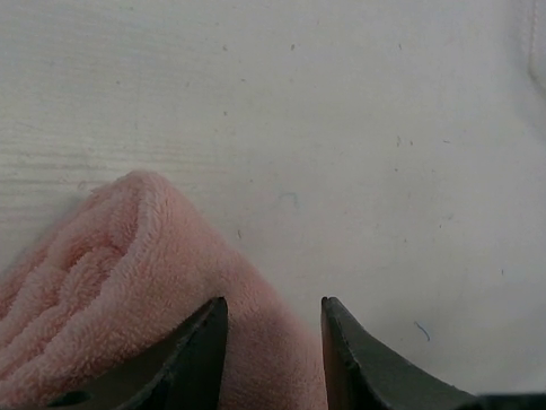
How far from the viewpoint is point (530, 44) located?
0.449m

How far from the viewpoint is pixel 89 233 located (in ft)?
0.464

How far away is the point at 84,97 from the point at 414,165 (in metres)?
0.216

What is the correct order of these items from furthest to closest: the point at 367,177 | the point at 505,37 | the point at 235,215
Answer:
1. the point at 505,37
2. the point at 367,177
3. the point at 235,215

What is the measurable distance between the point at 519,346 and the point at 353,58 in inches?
12.65

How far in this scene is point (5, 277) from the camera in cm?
14.8

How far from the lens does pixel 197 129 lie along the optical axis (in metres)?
0.200

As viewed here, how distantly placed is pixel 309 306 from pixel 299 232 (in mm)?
41

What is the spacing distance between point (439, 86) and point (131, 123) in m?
0.243

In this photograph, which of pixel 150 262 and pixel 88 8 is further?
pixel 88 8

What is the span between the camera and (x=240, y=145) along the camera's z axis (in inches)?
8.40

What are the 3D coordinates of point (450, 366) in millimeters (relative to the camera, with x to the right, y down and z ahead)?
(136, 123, 322)

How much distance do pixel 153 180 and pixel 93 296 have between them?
0.040 m

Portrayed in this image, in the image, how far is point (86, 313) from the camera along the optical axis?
0.393ft

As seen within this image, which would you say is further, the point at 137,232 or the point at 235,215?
the point at 235,215

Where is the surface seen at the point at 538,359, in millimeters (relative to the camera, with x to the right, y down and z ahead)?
(276, 160, 430)

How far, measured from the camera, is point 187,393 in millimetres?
88

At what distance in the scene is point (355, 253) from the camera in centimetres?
26.1

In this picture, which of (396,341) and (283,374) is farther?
(396,341)

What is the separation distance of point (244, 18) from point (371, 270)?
0.159 m

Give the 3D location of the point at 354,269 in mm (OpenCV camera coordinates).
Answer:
(49, 38, 259)

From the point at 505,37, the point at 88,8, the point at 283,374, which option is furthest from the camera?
the point at 505,37

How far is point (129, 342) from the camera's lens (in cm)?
11.7
